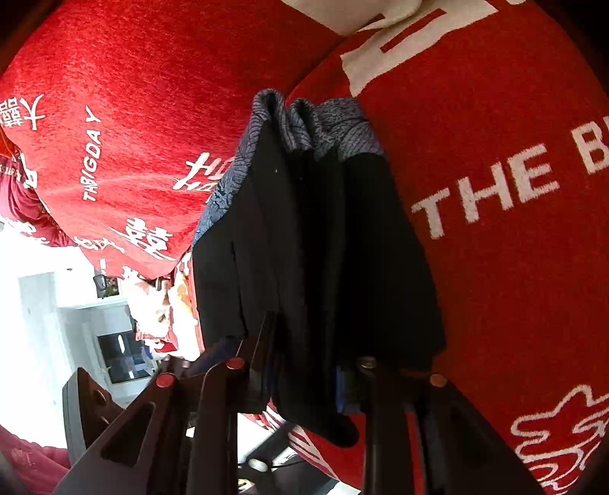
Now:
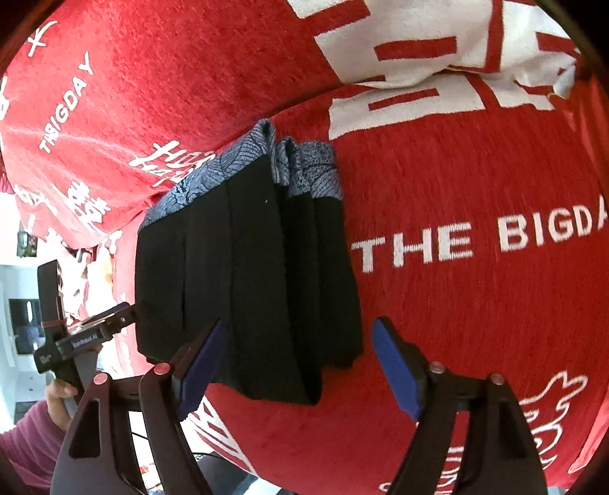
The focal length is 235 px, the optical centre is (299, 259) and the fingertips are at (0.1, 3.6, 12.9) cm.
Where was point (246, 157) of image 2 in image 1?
[253, 132]
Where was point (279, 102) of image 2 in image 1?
[291, 78]
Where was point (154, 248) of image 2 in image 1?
[208, 261]
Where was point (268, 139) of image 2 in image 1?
[275, 108]
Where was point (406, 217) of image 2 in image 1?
[467, 156]
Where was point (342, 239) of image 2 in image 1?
[396, 201]
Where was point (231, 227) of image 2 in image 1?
[265, 216]
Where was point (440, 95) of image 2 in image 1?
[447, 12]
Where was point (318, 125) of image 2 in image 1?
[338, 86]
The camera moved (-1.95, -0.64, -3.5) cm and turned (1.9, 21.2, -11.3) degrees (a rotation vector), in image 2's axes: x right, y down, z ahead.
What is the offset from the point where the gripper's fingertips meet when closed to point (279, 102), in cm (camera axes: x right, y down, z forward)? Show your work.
Same point in image 1: (291, 78)
Lens distortion: too large to triangulate
Depth ≈ 20.5 cm
Right of the camera ≈ -2.0 cm
Down from the camera ≈ -16.3 cm
Offset = (right, down, depth) - fingertips = (-2.0, -16.3, 20.5) - (0.1, 3.6, 12.9) = (-2.1, -19.9, 7.6) cm
Between the fingers? no
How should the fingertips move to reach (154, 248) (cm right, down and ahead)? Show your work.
Same point in image 1: (208, 261)
Lens distortion: too large to triangulate
Depth ≈ 23.1 cm
Right of the camera ≈ -16.5 cm
Down from the camera ≈ -1.3 cm
Offset = (right, down, depth) - fingertips = (-16.5, -1.3, 23.1) - (0.1, 3.6, 12.9) = (-16.6, -4.9, 10.2) cm
Between the fingers? no
